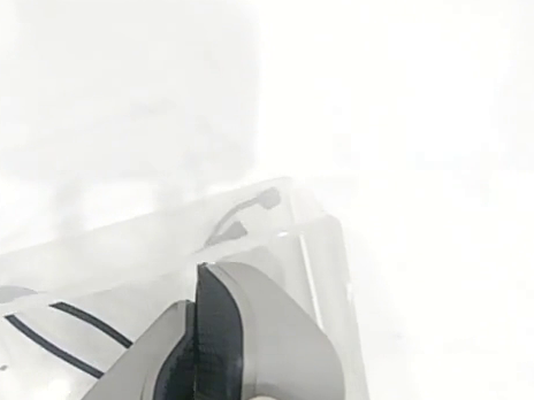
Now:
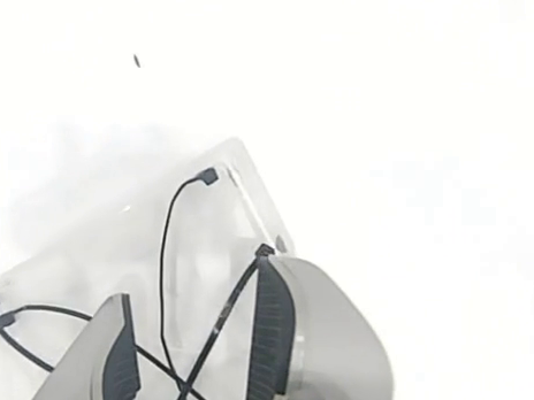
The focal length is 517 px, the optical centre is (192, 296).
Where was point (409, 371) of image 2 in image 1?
[423, 310]
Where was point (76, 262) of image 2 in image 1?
[19, 198]
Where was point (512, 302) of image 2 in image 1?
out of view
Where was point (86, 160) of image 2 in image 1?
[15, 66]
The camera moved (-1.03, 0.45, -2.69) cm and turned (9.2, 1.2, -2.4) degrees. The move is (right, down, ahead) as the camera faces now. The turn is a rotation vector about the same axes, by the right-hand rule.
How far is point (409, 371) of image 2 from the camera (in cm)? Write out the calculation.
In image 1: (423, 310)
Lens distortion: small
With the camera's turn undone = (423, 310) rotated by (-9.2, -1.2, 2.4) degrees = (412, 403)
Shift in y = 403 - 371 = 32 px
Pixels from centre = 403 - 296 = 107 px
Depth = (focal length * move down - pixels from centre * move ahead) / shift = (517 * 0.45 - 107 * (-2.69)) / 32 = (232.65 - (-287.83)) / 32 = 520.48 / 32 = 16.3 cm
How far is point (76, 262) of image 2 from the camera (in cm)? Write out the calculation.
In image 1: (19, 198)
Lens distortion: small
With the camera's turn undone = (19, 198) rotated by (-9.2, -1.2, 2.4) degrees = (13, 274)
Shift in x = 13 - 76 = -63 px
Pixels from centre = 13 - 192 = -179 px
Depth = (focal length * move right - pixels from centre * move ahead) / shift = (517 * (-1.03) - (-179) * (-2.69)) / (-63) = (-532.51 - 481.51) / (-63) = -1014.02 / (-63) = 16.1 cm
